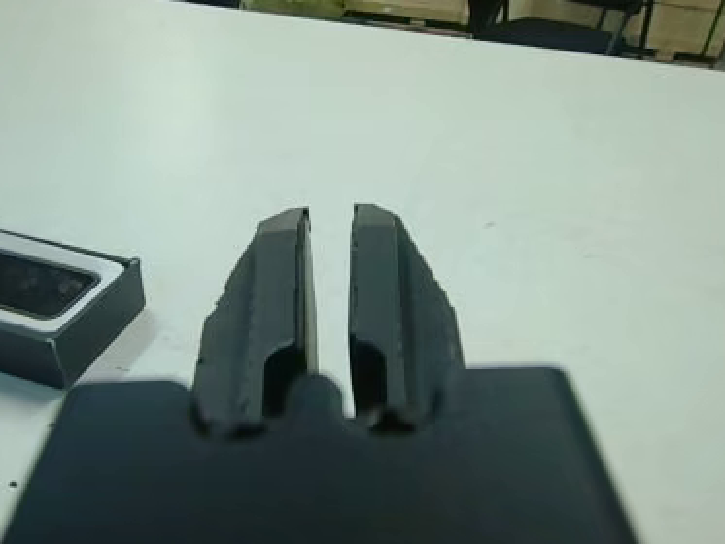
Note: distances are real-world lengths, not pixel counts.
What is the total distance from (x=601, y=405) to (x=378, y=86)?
0.263 meters

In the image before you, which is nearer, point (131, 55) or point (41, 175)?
point (41, 175)

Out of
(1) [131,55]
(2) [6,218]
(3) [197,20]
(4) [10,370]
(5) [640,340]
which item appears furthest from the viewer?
(3) [197,20]

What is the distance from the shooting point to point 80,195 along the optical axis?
0.254m

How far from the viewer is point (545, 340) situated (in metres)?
0.197

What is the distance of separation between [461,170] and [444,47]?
0.673ft

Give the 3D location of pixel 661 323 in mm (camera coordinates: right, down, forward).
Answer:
(104, 18, 209)

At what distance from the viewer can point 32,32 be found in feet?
1.431

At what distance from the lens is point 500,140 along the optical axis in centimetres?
32.1

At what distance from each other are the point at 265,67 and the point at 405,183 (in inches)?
7.17

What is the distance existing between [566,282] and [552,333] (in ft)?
0.100

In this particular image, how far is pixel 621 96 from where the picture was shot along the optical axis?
380 mm

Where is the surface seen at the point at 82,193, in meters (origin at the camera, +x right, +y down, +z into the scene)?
(-0.128, -0.036, 0.255)

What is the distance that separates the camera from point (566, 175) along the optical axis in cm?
29.2

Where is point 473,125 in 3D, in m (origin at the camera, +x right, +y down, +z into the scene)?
(0.064, -0.085, 0.335)

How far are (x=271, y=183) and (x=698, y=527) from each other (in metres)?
0.205

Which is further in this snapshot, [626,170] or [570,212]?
[626,170]

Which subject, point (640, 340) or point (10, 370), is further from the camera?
point (640, 340)

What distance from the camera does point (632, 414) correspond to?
17.6 centimetres

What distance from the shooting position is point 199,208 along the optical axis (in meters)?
0.250

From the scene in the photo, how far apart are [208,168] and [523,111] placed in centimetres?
19.6

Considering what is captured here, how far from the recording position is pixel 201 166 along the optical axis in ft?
0.920

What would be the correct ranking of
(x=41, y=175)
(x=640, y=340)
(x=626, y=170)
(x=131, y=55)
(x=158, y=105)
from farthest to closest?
(x=131, y=55) > (x=158, y=105) > (x=626, y=170) > (x=41, y=175) > (x=640, y=340)
